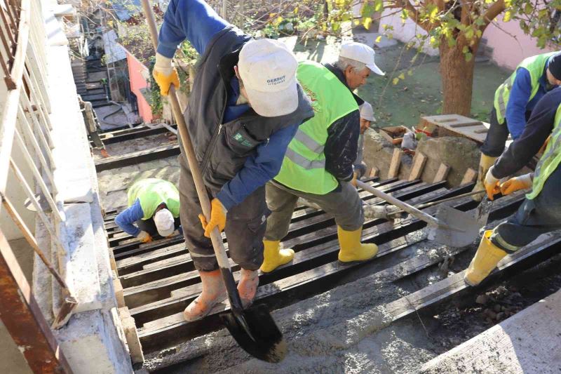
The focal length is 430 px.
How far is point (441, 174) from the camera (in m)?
5.508
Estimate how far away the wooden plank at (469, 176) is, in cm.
519.1
